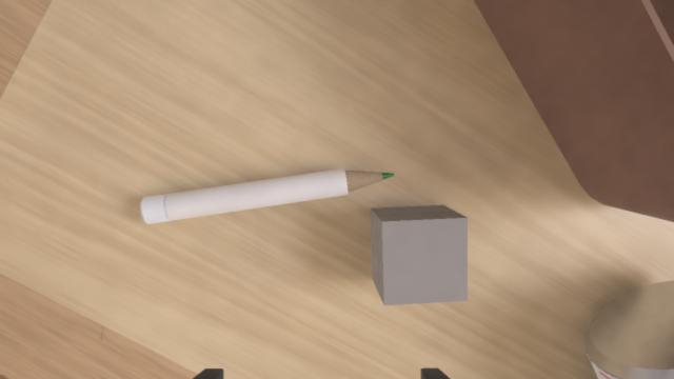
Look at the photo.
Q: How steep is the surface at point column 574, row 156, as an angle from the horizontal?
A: Roughly 90 degrees.
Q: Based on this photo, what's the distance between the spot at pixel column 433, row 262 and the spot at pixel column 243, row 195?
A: Roughly 89 mm.
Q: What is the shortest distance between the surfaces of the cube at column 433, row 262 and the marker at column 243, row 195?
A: Roughly 11 mm.
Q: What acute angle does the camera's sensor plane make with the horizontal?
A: Roughly 8 degrees.
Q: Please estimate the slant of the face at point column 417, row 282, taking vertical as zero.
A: Roughly 90 degrees.
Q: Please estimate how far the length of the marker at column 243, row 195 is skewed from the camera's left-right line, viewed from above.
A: Roughly 8 degrees.
